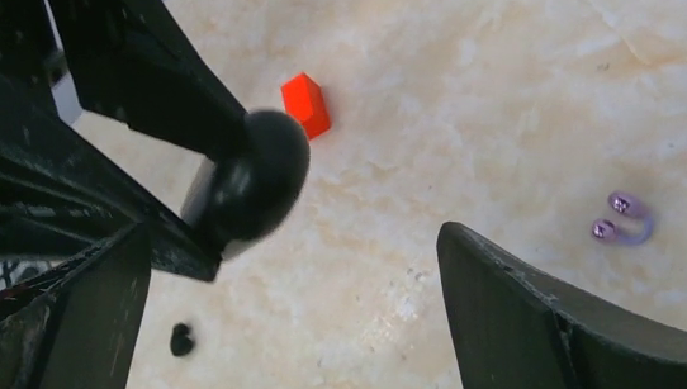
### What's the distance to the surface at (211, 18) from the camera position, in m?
Maybe 0.616 m.

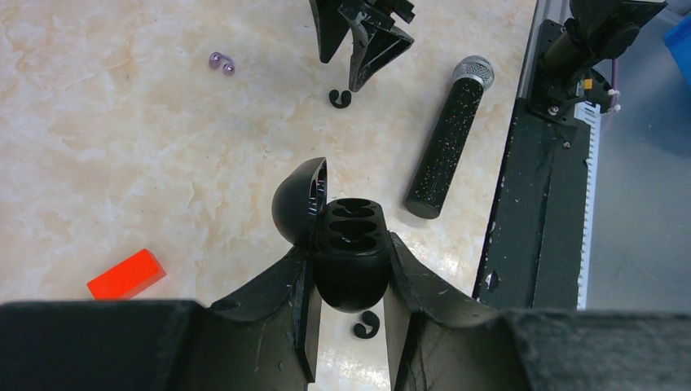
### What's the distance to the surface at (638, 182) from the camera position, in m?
Maybe 0.482 m.

